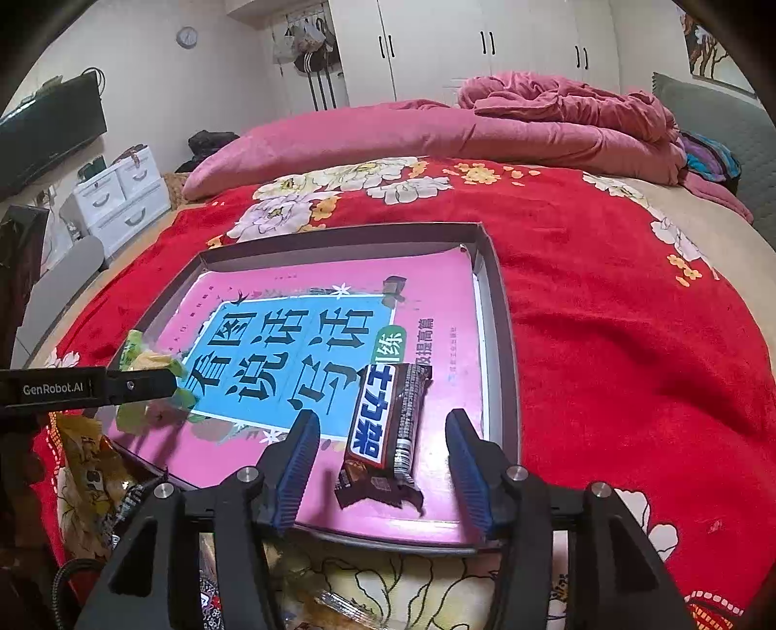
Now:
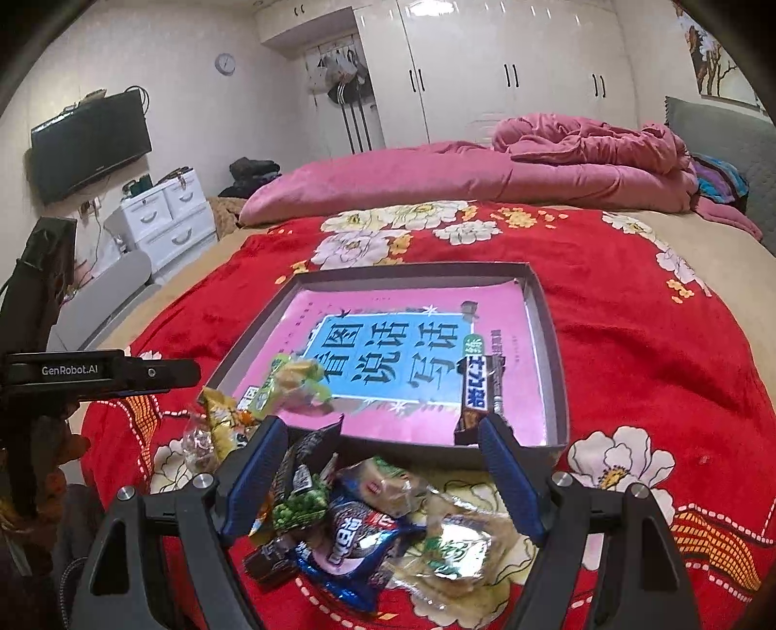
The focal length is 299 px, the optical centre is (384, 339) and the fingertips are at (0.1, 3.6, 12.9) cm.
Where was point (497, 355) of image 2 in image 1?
[419, 362]
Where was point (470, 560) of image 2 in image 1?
out of view
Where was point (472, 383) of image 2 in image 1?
[367, 412]
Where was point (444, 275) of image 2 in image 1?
[369, 241]
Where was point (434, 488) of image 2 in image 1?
[308, 567]
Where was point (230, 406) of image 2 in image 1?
[86, 433]
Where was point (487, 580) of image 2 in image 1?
out of view
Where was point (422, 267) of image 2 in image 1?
[342, 233]
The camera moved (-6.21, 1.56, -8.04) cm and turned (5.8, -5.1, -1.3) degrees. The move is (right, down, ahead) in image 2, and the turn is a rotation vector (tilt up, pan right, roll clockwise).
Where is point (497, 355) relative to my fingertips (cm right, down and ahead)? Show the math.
Match in image 1: (419, 362)
Lens distortion: too large to triangulate
Estimated depth ≈ 23.2 cm
Right of the camera ≈ 9.3 cm
Down from the camera ≈ 1.3 cm
From the fingertips = (right, down, depth) - fingertips = (9.3, 1.3, 23.2) - (0.1, 3.6, 12.9) = (9.2, -2.3, 10.3) cm
Between the fingers? no
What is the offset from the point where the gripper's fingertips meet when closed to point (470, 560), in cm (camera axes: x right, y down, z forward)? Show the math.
Match in image 1: out of view, so can't triangulate
Estimated depth ≈ 11.1 cm
Right of the camera ≈ 4.2 cm
Down from the camera ≈ 10.8 cm
From the fingertips = (right, down, depth) - fingertips = (4.2, 10.8, 11.1) - (0.1, 3.6, 12.9) = (4.1, 7.2, -1.8) cm
Between the fingers? no
